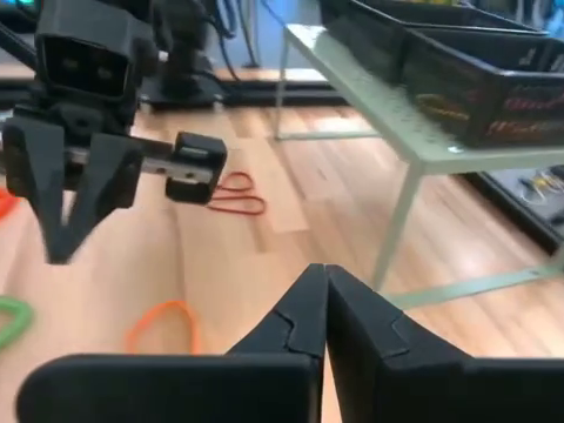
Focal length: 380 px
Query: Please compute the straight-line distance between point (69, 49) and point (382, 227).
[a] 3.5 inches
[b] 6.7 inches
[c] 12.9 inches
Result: c
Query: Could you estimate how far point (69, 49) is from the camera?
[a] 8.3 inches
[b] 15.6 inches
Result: a
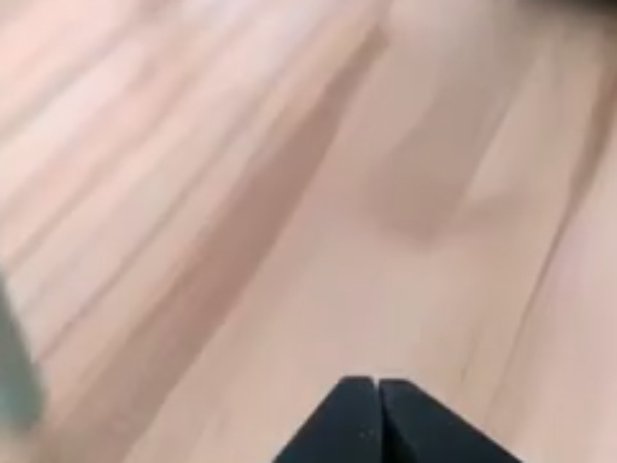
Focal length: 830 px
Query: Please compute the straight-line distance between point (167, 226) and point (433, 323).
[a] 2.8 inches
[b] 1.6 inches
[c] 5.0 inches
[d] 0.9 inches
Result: c
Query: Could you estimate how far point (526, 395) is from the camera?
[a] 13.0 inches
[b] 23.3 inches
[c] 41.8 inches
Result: a
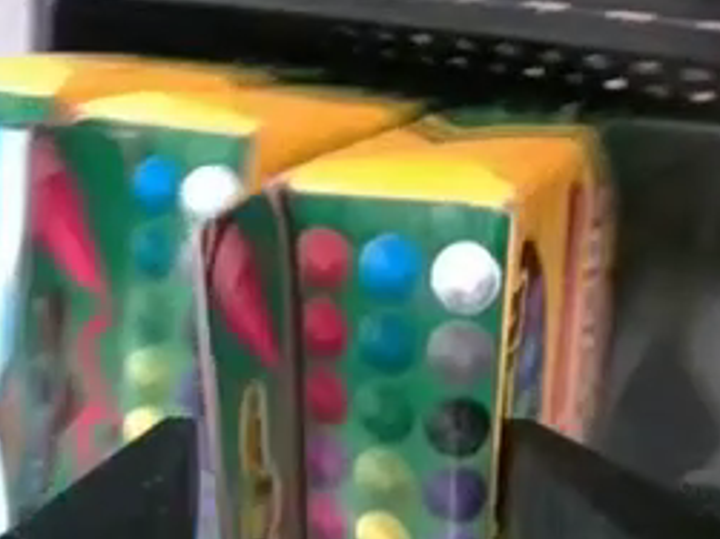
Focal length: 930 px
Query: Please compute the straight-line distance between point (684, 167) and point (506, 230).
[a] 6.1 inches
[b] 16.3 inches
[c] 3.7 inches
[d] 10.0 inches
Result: c
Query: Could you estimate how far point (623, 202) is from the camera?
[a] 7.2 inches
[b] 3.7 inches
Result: a
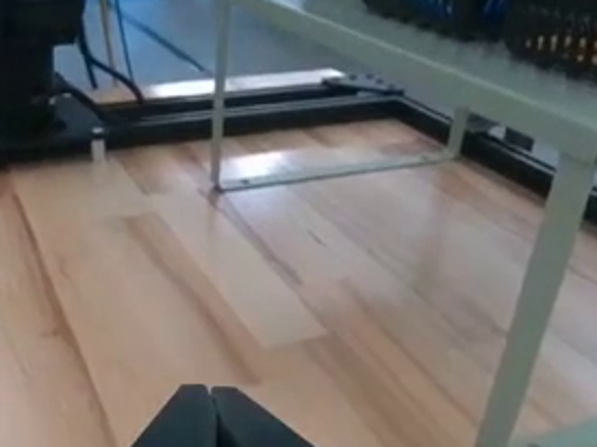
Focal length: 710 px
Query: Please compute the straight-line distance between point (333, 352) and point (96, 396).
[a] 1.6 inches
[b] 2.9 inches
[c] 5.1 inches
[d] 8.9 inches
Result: c
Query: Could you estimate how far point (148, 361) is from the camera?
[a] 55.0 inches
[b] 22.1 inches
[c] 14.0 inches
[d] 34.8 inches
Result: c
